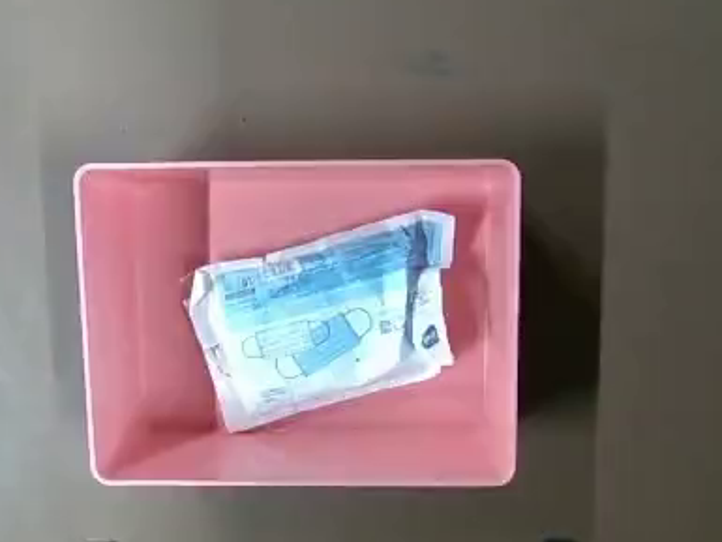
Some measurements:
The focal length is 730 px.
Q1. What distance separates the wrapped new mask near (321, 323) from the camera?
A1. Looks like 23.8 inches.

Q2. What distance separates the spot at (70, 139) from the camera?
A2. Looks like 24.8 inches.

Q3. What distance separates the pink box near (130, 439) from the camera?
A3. Looks like 23.8 inches.

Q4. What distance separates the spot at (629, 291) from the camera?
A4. Looks like 24.3 inches.

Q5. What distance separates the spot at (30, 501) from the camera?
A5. Looks like 26.0 inches.

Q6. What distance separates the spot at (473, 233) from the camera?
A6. Looks like 24.3 inches.

